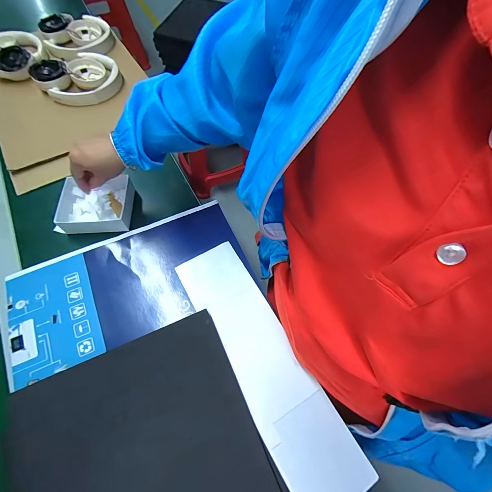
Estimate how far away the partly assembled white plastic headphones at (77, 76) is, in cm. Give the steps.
Endpoints: (40, 89), (122, 74)
True size ≈ 18.1 cm
Apparent size = √((122 - 40)² + (89 - 74)²) = 83 px
Focal length ≈ 270 px
Depth = focal length · true size / apparent size = 270 · 18.1 / 83 = 58.9 cm
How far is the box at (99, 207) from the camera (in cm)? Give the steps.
Endpoints: (57, 204), (133, 204)
True size ≈ 12.8 cm
Apparent size = 133 - 57 = 76 px
Depth = focal length · true size / apparent size = 270 · 12.8 / 76 = 45.5 cm
